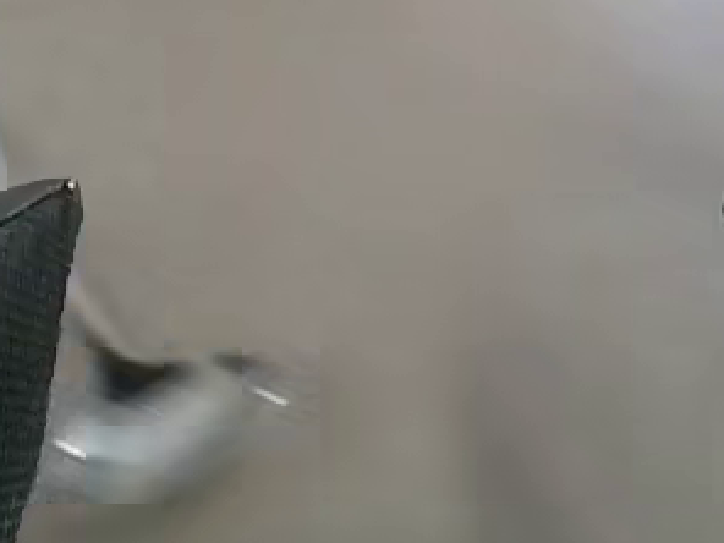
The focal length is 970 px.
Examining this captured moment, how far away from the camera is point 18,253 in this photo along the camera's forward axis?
0.275ft

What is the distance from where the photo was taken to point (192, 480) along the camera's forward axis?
0.140 metres

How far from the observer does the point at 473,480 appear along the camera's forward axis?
5.40 inches

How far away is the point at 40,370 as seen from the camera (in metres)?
0.089

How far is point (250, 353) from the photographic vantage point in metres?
0.156

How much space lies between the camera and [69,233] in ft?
0.328

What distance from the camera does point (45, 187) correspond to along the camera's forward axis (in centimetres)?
9.6
